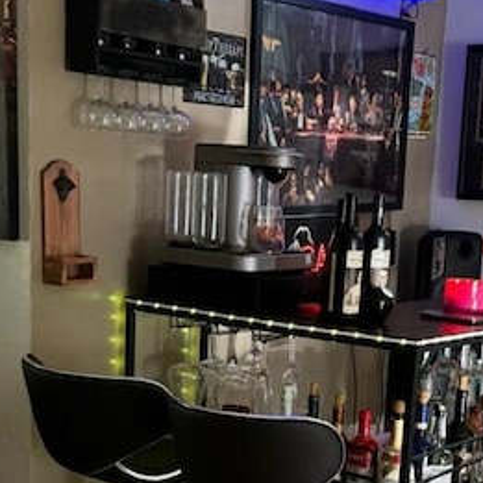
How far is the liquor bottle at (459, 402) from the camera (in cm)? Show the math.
Opposite edges: (462, 369), (456, 443)
Actual size ~ 20.3 cm
Apparent size = sqrt((462 - 456)**2 + (443 - 369)**2) = 74 px
Focal length ~ 1080 px
Depth = focal length * actual size / apparent size = 1080 * 20.3 / 74 = 296.3 cm
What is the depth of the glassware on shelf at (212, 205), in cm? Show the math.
Opposite edges: (210, 172), (210, 247)
Actual size ~ 20.4 cm
Apparent size = 247 - 172 = 75 px
Depth = focal length * actual size / apparent size = 1080 * 20.4 / 75 = 293.8 cm
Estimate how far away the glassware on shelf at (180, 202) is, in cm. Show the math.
Opposite edges: (180, 170), (179, 244)
Actual size ~ 20.4 cm
Apparent size = sqrt((180 - 179)**2 + (244 - 170)**2) = 74 px
Depth = focal length * actual size / apparent size = 1080 * 20.4 / 74 = 297.7 cm
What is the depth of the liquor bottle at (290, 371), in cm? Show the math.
Opposite edges: (290, 337), (290, 416)
Actual size ~ 21.7 cm
Apparent size = 416 - 337 = 79 px
Depth = focal length * actual size / apparent size = 1080 * 21.7 / 79 = 296.7 cm
